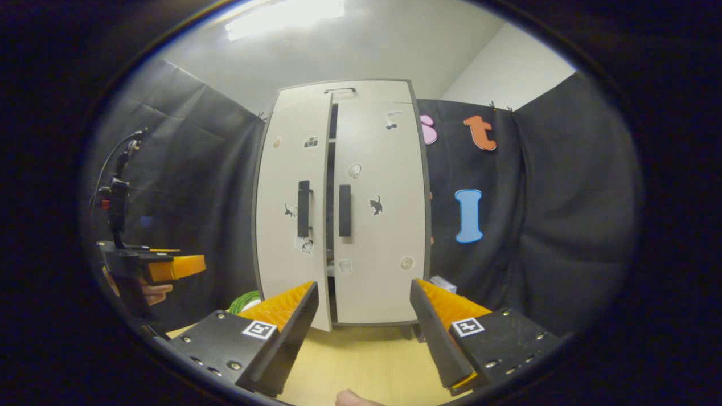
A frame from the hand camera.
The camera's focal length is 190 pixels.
the surface at (441, 180) distance from lens	89.6 cm
the surface at (214, 196) distance from lens	87.5 cm
the surface at (426, 74) distance from lens	157.6 cm
the surface at (369, 127) distance from lens	49.6 cm
the surface at (400, 233) distance from lens	46.7 cm
the surface at (392, 166) distance from lens	48.4 cm
the surface at (474, 143) z distance from camera	87.2 cm
